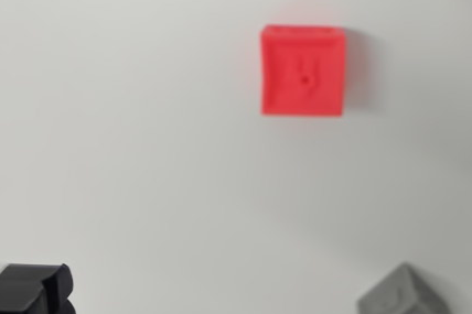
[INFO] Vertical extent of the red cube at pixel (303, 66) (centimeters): 5.4
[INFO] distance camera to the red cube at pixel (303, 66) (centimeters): 35.9
